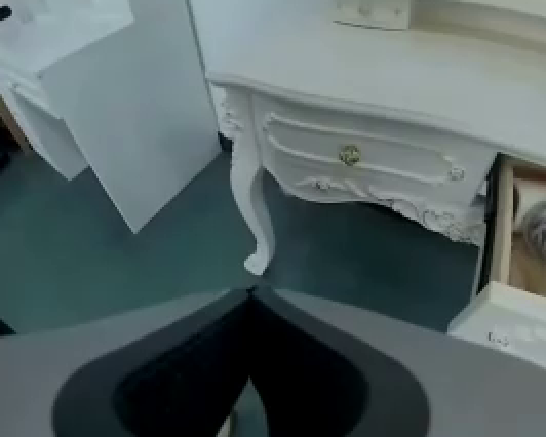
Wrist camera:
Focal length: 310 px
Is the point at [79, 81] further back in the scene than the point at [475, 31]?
Yes

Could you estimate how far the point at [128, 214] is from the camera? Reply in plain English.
Looking through the camera, the point at [128, 214] is about 1196 mm away.

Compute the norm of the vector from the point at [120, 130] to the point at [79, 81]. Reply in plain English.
The actual distance between the point at [120, 130] and the point at [79, 81] is close to 241 mm.

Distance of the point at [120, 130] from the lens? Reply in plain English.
Along the camera's viewing axis, the point at [120, 130] is 989 mm out.

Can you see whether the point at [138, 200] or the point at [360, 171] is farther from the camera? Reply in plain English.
Of the point at [138, 200] and the point at [360, 171], the one farther from the camera is the point at [138, 200].

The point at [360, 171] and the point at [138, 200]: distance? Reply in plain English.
distance from the point at [360, 171] to the point at [138, 200] is roughly 985 mm

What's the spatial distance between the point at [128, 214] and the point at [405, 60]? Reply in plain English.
The point at [405, 60] lies at a distance from the point at [128, 214] of about 1128 mm.

